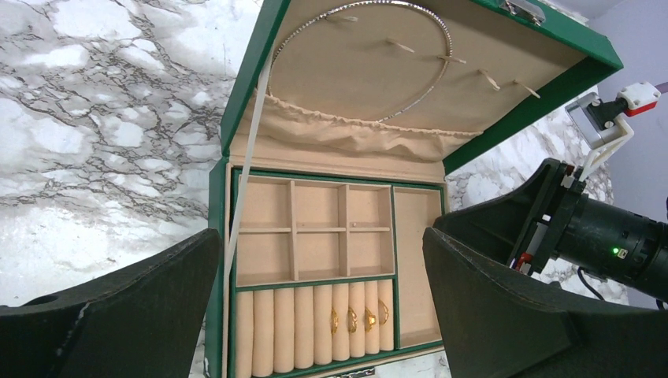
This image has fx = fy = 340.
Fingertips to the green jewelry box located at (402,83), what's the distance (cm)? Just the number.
13.7
